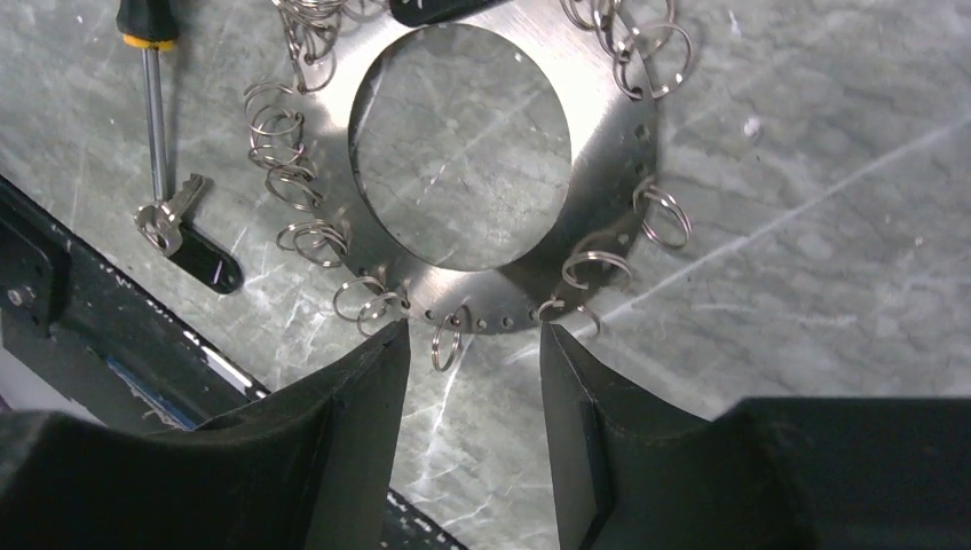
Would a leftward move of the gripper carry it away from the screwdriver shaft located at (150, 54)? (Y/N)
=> N
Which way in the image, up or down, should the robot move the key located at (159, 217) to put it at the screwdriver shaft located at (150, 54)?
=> up
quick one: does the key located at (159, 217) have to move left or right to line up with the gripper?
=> right
